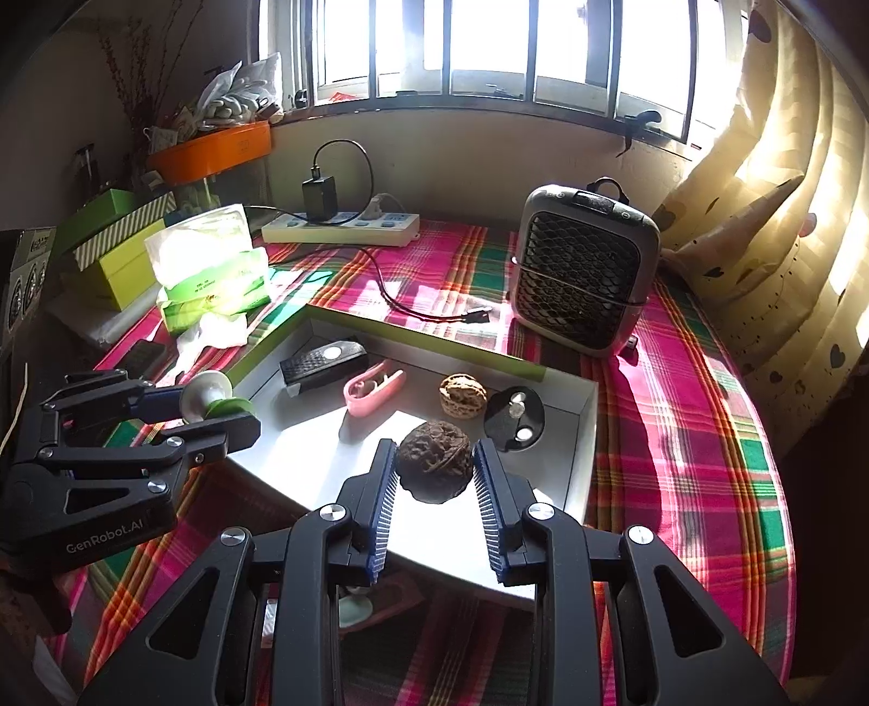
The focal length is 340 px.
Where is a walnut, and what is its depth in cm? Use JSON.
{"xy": [435, 464], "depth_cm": 10.4}
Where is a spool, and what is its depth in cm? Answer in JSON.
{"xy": [206, 398], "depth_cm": 14.0}
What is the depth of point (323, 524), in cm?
7.2
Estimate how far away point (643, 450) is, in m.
0.204
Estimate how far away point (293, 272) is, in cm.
38.8
